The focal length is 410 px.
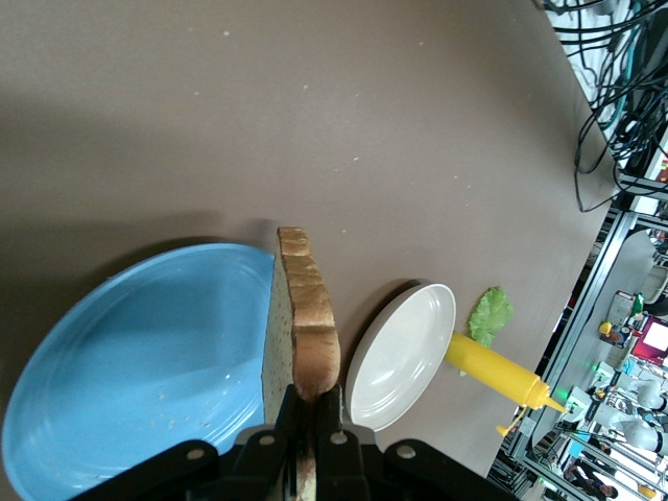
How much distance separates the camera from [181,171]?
0.240 metres

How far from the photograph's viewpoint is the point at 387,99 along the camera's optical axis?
34.6 cm

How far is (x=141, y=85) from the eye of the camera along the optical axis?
0.682 feet

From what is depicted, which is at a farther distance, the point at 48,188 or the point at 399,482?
the point at 48,188

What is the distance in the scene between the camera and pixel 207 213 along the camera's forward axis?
0.261 meters

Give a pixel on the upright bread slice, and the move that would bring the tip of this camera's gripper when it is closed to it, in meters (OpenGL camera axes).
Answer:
(308, 314), offset (0.000, 0.040, 0.015)

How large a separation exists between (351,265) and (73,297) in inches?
9.22

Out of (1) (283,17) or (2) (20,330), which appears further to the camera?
(1) (283,17)

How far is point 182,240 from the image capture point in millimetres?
256

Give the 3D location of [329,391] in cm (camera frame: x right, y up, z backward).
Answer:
(-0.3, -5.1, -15.0)

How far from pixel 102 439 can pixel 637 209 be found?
214.9 centimetres

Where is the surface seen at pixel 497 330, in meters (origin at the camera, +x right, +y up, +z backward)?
(0.302, -0.142, -0.761)

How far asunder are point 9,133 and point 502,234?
631 mm

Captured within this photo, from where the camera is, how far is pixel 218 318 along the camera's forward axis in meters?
0.289

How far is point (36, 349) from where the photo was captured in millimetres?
203

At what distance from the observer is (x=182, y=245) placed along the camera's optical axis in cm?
25.7

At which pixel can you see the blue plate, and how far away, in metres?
[137,356], 0.253 metres

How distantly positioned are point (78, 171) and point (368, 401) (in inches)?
16.16

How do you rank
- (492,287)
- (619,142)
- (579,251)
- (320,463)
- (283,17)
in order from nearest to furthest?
(320,463), (283,17), (492,287), (619,142), (579,251)
